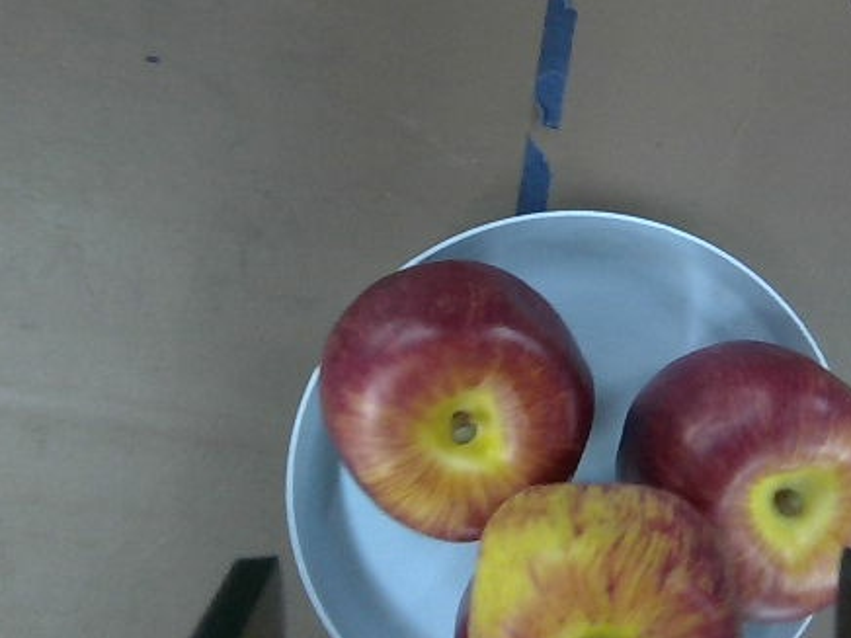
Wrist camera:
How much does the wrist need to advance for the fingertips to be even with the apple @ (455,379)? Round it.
7 centimeters
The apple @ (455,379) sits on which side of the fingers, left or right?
left
